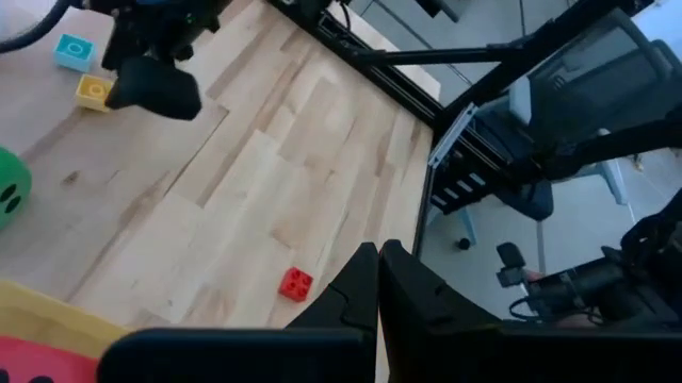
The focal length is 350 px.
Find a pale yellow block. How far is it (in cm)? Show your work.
Pixel: (93, 89)
Endpoints: (91, 107), (99, 77)
Size in pixels = √((99 − 91)² + (107 − 77)²) = 31 px
Physical size ≈ 3.7 cm
Distance from the camera = focal length × physical size / size in pixels = 350 × 3.7 / 31 = 41.8 cm
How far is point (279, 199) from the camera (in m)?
0.486
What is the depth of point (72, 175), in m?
0.361
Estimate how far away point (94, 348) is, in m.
0.311
